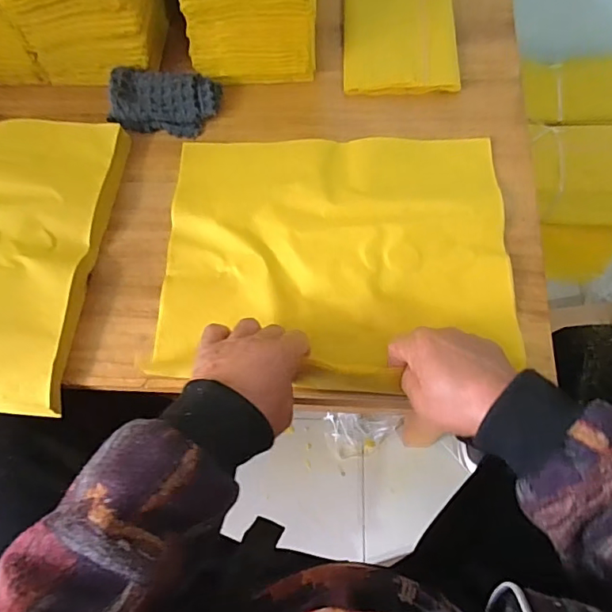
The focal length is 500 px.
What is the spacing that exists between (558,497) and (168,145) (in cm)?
47.7

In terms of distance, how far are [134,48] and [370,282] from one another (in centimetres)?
35.0

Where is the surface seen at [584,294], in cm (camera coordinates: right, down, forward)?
(51.7, -2.0, 90.5)

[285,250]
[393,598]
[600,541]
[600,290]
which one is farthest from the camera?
[600,290]

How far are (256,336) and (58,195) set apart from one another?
0.26 metres

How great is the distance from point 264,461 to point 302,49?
61.5 centimetres

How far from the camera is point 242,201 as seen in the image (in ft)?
1.59

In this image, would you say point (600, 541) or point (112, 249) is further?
point (112, 249)

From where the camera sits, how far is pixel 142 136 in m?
0.55

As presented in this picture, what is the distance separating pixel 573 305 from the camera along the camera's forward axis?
3.021 feet

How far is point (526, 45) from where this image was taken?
3.105 feet

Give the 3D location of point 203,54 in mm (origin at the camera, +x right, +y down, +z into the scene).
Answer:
(-105, -261, 541)

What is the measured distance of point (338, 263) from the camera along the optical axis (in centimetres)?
45.3

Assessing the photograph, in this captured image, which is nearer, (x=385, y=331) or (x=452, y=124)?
(x=385, y=331)

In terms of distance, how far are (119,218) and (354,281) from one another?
0.797 ft

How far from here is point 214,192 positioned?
0.49 meters

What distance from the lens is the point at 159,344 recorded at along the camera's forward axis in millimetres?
444

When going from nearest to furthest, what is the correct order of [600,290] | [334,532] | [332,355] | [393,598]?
[393,598], [332,355], [334,532], [600,290]

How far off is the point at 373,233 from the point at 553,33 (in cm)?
73.1

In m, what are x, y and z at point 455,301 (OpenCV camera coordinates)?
(0.132, -0.004, 0.433)

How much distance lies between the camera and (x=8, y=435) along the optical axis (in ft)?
1.44

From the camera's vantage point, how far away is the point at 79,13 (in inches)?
19.96

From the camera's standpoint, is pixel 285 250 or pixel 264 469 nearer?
pixel 285 250
